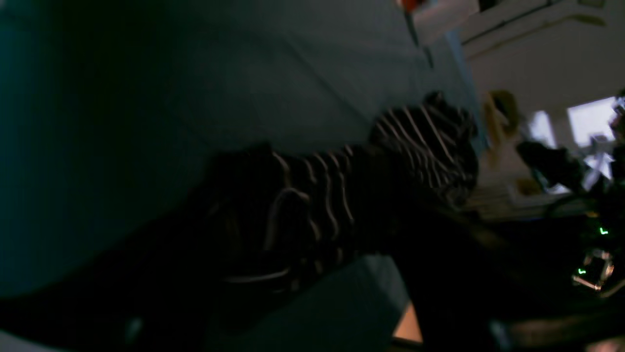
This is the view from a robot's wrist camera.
* **camera-to-pixel column 341, row 291 distance:** 28.6 cm
* **pixel column 163, row 125 camera depth:** 18.2 cm
* **pixel column 41, row 20 camera range:** 14.1 cm
* **pixel column 30, row 189 camera depth:** 13.1 cm
* **pixel column 64, row 105 vs pixel column 175, row 107 closest:** pixel column 64, row 105
* **pixel column 27, row 260 depth from viewpoint:** 12.7 cm
* **Euclidean pixel column 64, row 105–pixel column 163, row 125:** 5.1 cm
* **d(pixel column 175, row 107, pixel column 41, row 20):** 7.7 cm
